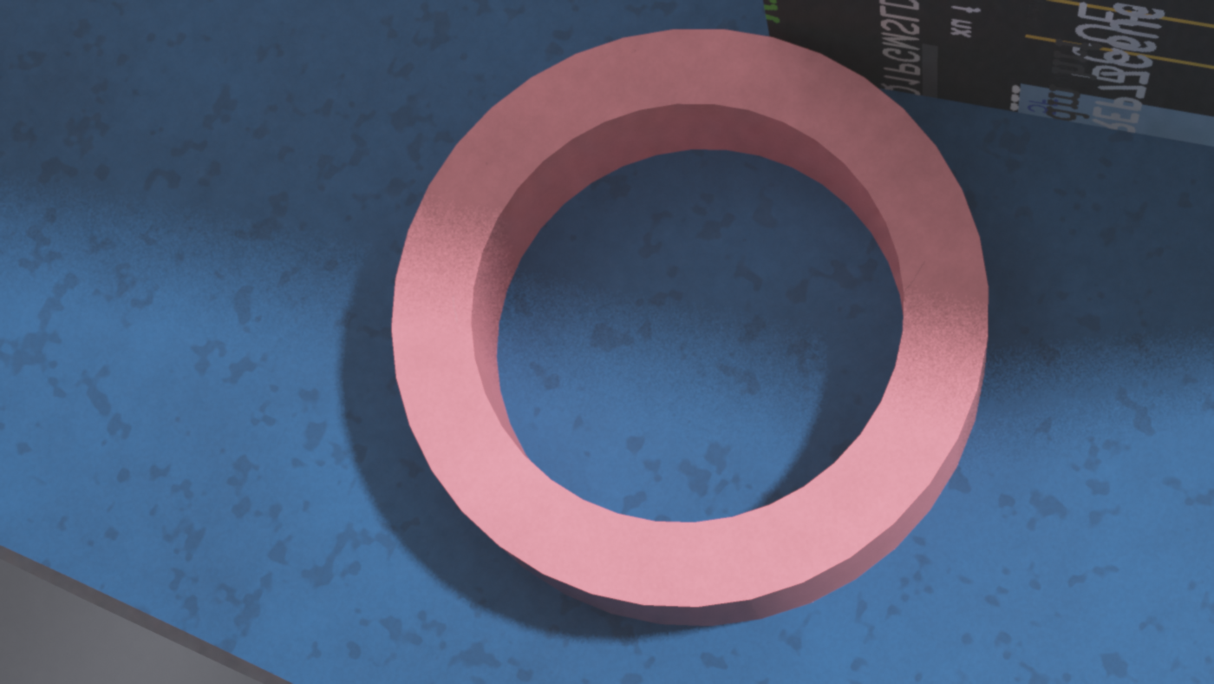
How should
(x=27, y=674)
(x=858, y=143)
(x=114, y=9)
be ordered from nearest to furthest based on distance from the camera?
(x=27, y=674) < (x=858, y=143) < (x=114, y=9)

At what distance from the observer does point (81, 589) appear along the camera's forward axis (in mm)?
298

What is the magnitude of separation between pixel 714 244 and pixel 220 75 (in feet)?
0.344

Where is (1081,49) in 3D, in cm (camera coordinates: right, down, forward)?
(8.1, -5.0, 37.9)

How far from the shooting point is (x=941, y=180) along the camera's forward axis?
389mm

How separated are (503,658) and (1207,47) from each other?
0.531 feet

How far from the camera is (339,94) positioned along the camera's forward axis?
17.16 inches

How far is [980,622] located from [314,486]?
124mm

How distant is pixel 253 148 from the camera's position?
435mm

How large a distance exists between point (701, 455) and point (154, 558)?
4.10 inches

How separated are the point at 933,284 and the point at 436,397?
89 millimetres

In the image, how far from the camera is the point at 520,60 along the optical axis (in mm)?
432

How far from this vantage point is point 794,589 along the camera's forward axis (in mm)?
379

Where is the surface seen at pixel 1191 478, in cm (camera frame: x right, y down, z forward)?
(10.3, 2.4, 39.4)

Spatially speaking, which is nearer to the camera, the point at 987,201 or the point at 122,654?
the point at 122,654

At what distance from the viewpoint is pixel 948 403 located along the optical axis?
37.9 cm

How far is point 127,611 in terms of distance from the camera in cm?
29.7

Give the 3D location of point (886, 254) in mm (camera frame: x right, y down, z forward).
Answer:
(51, -16, 409)

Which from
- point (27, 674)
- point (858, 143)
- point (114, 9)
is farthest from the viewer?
point (114, 9)

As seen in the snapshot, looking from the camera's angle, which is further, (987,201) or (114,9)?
(114,9)

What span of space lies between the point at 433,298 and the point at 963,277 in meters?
0.093

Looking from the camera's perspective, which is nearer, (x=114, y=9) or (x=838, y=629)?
(x=838, y=629)

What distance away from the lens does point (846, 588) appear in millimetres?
397
